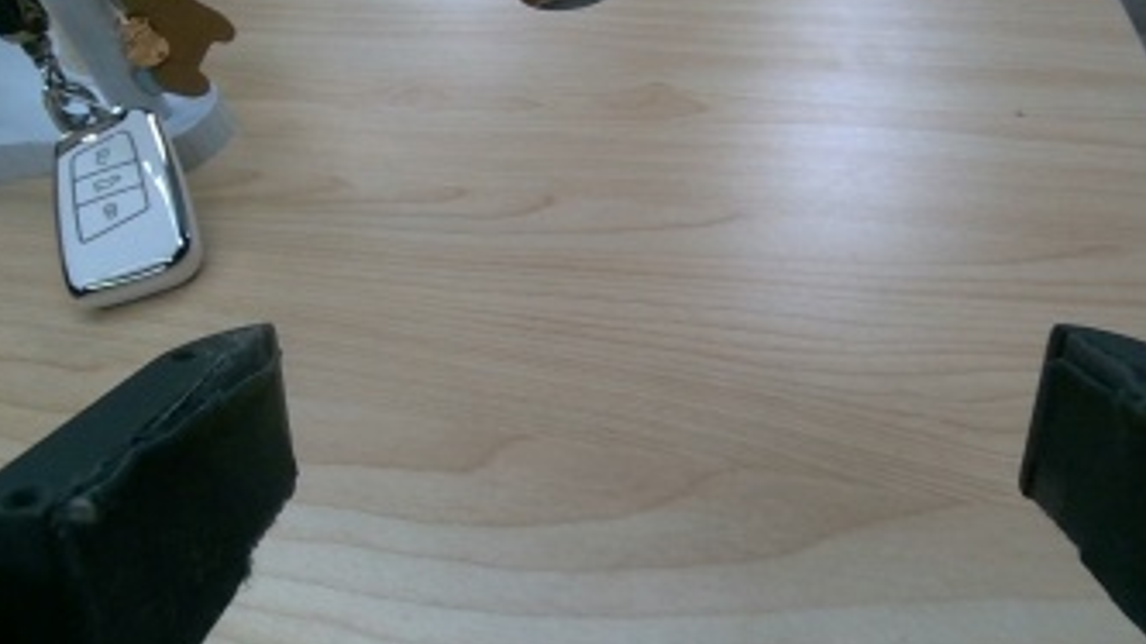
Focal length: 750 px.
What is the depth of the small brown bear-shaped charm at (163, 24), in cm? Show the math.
Actual span ~ 3.0 cm
Endpoints: (127, 40), (207, 7)
Span in pixels = sqrt((207 - 127)**2 + (40 - 7)**2) = 87 px
Distance = focal length * actual span / span in pixels = 750 * 3.0 / 87 = 25.9 cm
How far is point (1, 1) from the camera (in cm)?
22.9
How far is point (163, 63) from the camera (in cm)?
28.2
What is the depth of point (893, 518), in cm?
17.4
